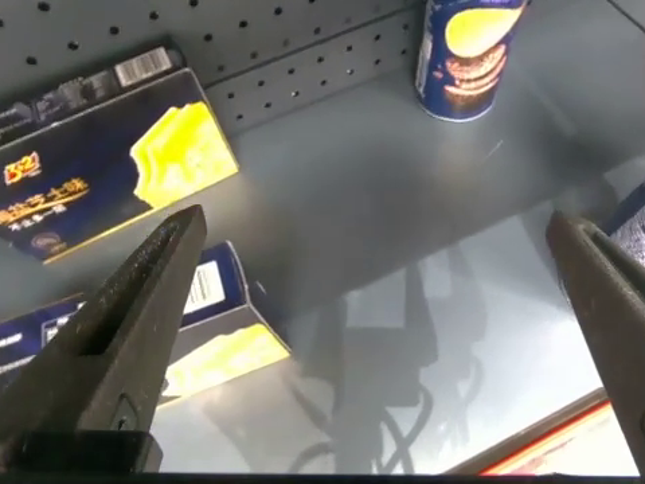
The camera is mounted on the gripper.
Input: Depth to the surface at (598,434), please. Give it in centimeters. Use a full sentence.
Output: The estimated depth of the surface at (598,434) from the camera is 24.2cm.
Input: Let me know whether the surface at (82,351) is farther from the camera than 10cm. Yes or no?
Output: No.
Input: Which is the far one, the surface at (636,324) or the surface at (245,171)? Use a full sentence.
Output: Between the surface at (636,324) and the surface at (245,171), the object deeper in the scene is the surface at (245,171).
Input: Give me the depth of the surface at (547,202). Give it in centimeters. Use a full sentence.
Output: Looking through the camera, the surface at (547,202) is about 31.0cm away.
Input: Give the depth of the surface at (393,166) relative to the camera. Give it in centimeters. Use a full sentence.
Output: The surface at (393,166) has a depth from the camera of 33.5cm.
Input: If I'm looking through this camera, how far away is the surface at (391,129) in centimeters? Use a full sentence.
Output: In camera coordinates, the surface at (391,129) has a depth of 35.1cm.
